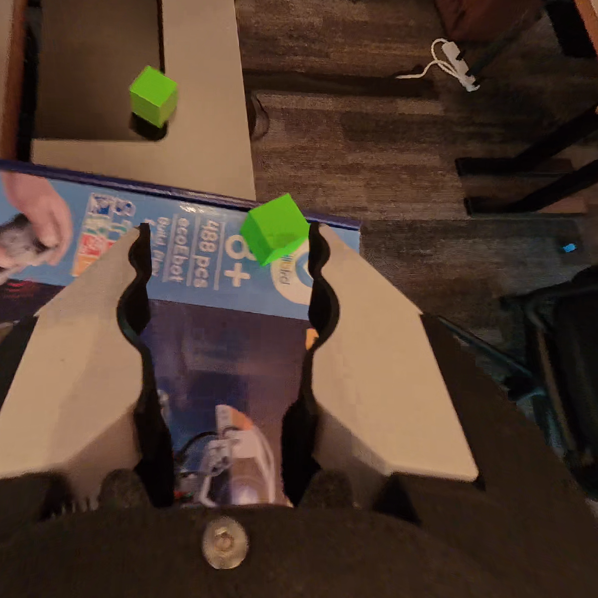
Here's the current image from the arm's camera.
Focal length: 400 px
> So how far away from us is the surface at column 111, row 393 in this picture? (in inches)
2.7 in
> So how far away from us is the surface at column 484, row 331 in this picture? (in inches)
65.4 in
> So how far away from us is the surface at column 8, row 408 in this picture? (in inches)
2.5 in
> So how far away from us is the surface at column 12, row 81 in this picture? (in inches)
9.9 in
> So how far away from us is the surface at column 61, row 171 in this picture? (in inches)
7.7 in
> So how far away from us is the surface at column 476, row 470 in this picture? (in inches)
2.8 in
